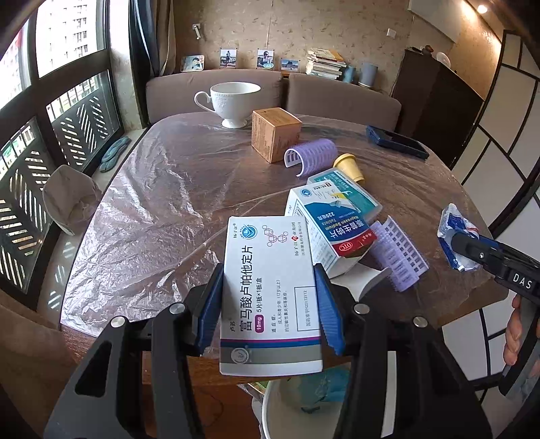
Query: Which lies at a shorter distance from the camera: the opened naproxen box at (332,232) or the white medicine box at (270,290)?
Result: white medicine box
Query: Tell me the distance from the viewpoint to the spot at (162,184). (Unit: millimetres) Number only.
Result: 231
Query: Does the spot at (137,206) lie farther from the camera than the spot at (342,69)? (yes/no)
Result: No.
